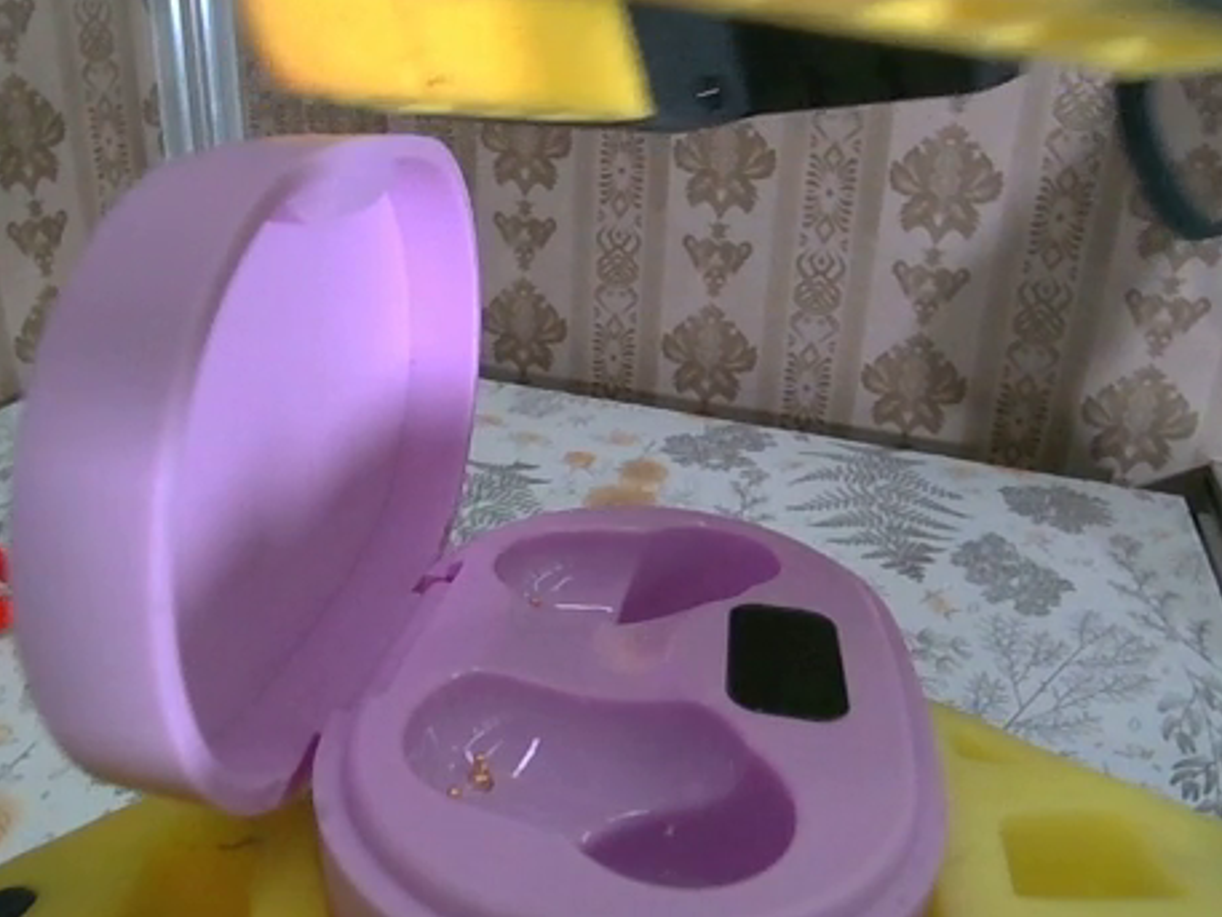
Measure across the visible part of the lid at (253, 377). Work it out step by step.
Real size: about 3.6 cm
Edge pixels: (184, 793), (293, 139)
Size in pixels = sqrt((293 - 184)^2 + (793 - 139)^2) = 663 px
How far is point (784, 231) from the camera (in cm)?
68.7
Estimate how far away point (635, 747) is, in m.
0.068
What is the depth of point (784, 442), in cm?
65.5
